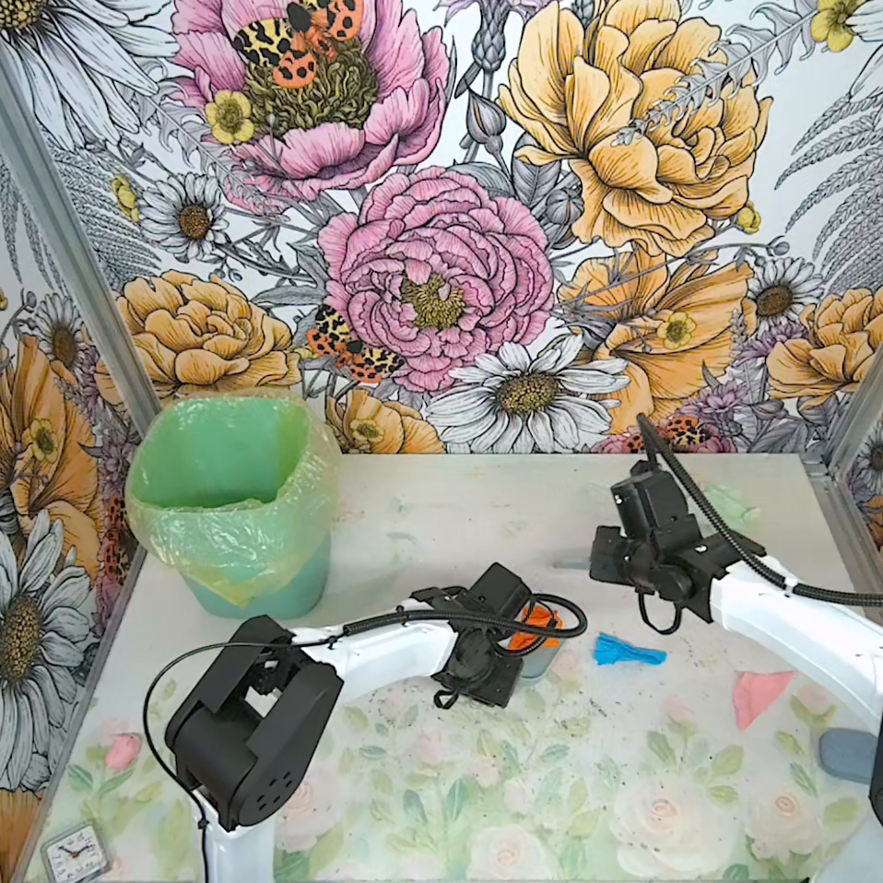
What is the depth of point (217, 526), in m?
0.81
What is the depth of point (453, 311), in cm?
104.7
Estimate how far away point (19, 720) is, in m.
0.86
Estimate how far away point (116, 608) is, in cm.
108.1
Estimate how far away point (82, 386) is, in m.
0.99
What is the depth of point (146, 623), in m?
1.01
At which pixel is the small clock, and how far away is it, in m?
(76, 858), 0.793 m
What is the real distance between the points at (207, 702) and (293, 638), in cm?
7.5
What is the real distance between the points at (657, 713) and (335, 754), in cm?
42.7
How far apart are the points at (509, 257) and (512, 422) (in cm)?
30.4
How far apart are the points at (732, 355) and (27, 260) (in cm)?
100.1
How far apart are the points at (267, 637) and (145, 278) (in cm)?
71.1
